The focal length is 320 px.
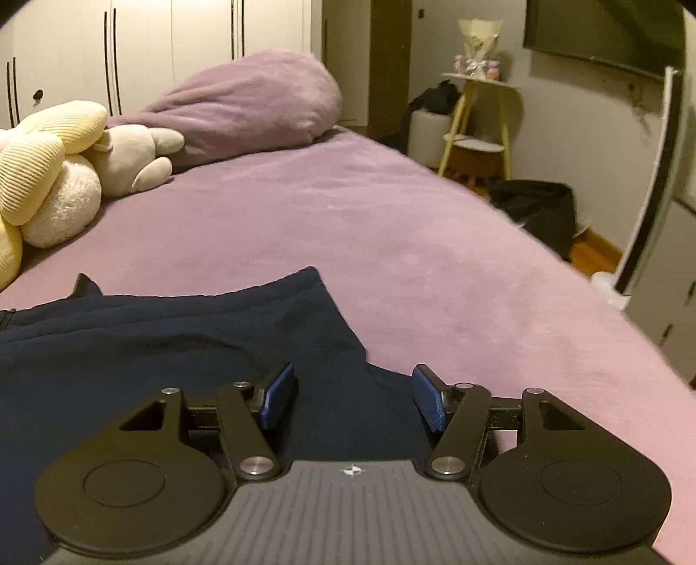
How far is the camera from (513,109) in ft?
5.113

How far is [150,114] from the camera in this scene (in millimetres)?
525

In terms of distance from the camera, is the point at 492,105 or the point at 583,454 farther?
the point at 492,105

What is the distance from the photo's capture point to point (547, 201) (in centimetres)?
137.0

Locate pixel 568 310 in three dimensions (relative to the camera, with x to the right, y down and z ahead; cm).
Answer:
(18.7, 1.4, 23.5)

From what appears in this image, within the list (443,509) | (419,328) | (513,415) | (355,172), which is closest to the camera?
(443,509)

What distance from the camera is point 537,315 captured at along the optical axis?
23.2 cm

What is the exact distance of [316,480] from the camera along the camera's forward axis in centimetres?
5.3

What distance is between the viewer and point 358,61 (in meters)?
2.847

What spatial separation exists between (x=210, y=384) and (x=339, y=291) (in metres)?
0.145

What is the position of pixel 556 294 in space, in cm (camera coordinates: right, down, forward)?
(18.6, 0.0, 25.3)

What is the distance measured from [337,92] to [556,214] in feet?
3.965

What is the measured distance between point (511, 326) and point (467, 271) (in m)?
0.074

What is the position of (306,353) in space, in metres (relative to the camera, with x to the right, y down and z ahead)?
(-0.021, 0.027, 0.148)

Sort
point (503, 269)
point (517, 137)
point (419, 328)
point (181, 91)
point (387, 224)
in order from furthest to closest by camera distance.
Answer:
point (517, 137) → point (181, 91) → point (387, 224) → point (503, 269) → point (419, 328)

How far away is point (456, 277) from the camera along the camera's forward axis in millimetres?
273

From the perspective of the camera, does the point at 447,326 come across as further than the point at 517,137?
No

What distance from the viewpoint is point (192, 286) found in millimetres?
267

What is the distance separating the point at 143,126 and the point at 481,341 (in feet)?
2.275

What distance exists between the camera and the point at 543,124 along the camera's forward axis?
140.0 centimetres

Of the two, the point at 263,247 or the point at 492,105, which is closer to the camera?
the point at 263,247

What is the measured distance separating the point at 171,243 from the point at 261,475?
351 millimetres

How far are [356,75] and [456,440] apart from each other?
3741 mm
